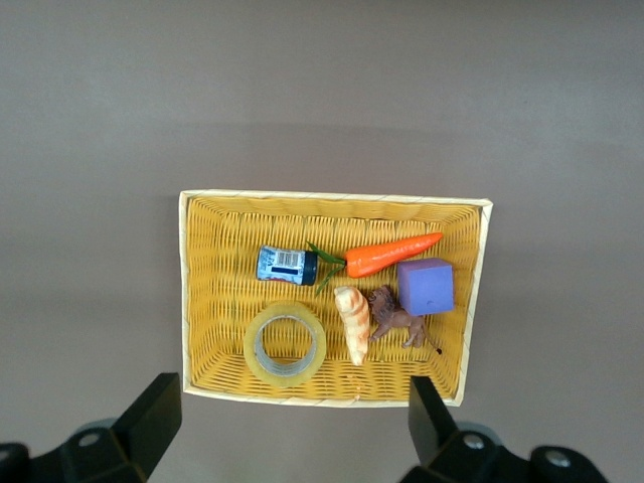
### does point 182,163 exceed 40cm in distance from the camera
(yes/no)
yes

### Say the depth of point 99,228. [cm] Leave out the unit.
54.0

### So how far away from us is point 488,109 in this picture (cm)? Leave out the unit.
52.9

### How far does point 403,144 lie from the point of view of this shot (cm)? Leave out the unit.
53.4

